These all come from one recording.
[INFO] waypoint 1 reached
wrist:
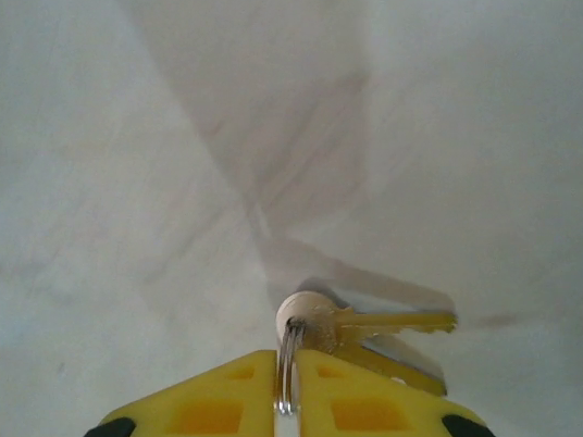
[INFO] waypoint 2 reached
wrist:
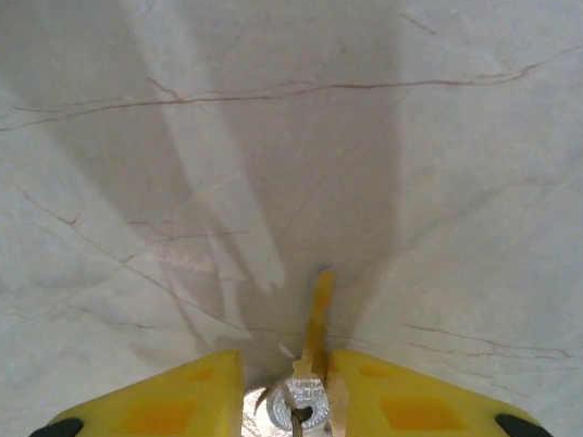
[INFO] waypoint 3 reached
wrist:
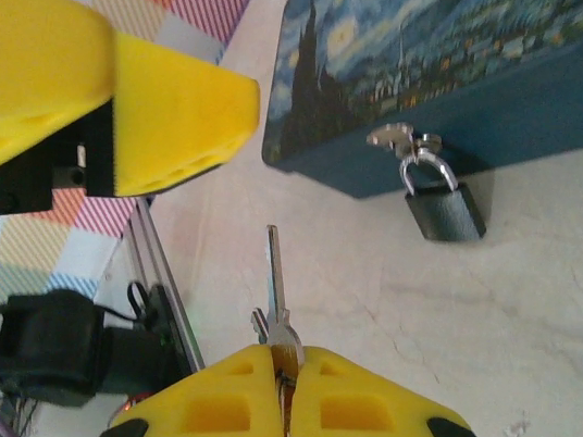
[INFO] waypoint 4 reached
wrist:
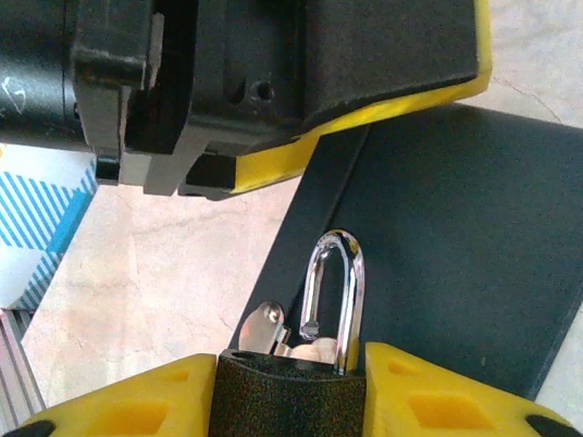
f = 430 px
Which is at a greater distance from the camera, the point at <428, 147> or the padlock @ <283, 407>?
point at <428, 147>
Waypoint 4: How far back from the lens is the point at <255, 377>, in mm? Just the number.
78
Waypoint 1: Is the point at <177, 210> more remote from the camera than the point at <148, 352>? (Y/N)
N.
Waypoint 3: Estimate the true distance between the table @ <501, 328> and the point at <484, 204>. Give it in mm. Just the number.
60
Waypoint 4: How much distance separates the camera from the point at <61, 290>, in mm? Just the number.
447
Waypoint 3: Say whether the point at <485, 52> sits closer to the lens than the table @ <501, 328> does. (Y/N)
Y.
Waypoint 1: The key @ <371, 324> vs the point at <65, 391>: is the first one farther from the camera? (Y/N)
N.
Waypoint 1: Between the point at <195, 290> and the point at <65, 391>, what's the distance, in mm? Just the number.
95
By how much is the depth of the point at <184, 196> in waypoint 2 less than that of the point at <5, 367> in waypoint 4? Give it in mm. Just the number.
394
